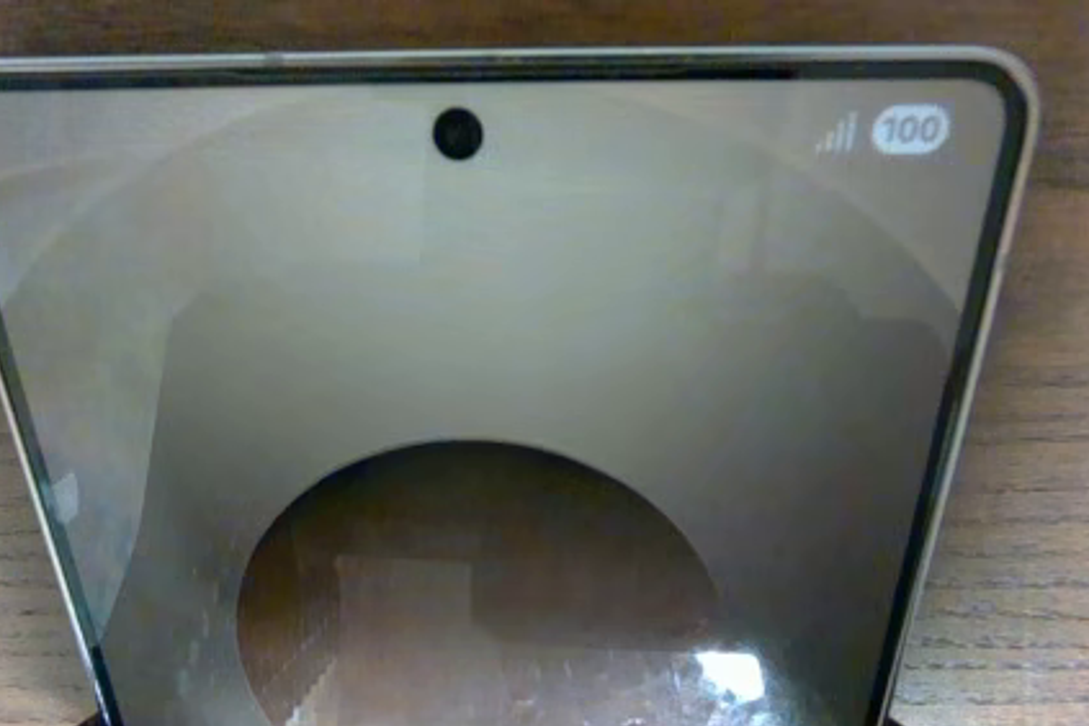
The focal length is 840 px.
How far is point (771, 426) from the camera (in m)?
0.07
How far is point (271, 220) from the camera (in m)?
0.06
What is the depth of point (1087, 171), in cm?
6.5
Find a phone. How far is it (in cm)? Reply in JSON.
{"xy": [487, 333], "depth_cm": 6.5}
